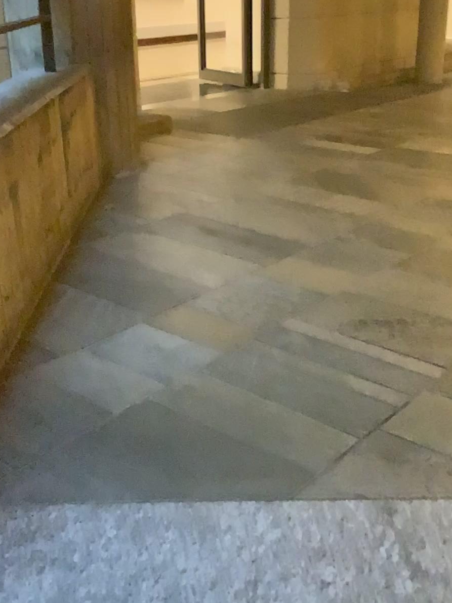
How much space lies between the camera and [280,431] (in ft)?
5.39

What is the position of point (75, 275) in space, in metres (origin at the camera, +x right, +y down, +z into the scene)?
(-0.46, -0.08, 2.45)

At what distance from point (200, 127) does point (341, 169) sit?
115cm

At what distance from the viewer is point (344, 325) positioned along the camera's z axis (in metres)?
2.10

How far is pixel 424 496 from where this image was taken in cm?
144

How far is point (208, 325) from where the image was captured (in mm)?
2107

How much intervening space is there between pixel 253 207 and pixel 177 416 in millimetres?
1537

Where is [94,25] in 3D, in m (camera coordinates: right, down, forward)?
(-0.54, -1.13, 3.29)

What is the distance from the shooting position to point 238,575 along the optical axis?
125 cm

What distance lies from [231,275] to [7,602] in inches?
53.6

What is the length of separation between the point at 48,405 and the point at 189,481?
421 millimetres

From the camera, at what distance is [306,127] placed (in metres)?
4.70

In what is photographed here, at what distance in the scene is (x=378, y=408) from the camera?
1.72 metres

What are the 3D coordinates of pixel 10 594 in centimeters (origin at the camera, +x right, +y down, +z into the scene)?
(-33, 45, 124)

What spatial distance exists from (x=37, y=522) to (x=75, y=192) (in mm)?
1664

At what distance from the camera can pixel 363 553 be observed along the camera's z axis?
1.30 metres

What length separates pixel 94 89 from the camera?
324 centimetres

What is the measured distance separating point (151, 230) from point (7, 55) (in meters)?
1.32
